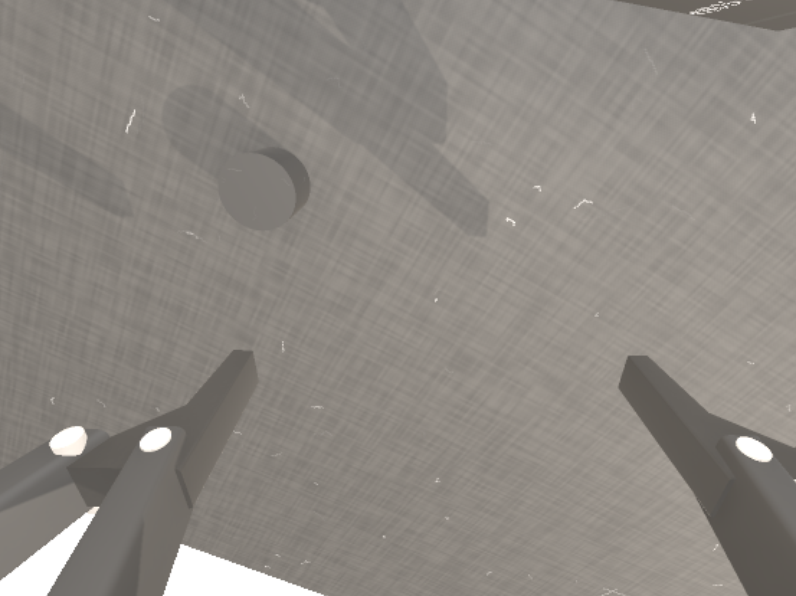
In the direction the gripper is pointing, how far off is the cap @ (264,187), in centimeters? I'd say 2 centimeters.
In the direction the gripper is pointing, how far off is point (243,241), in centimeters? I'd say 3 centimeters.
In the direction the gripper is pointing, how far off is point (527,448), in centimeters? I'd say 3 centimeters.
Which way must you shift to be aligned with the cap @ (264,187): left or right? Should be left.
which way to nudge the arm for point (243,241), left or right Left, as far as I can tell.
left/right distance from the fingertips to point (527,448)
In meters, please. Close to 0.04 meters right.
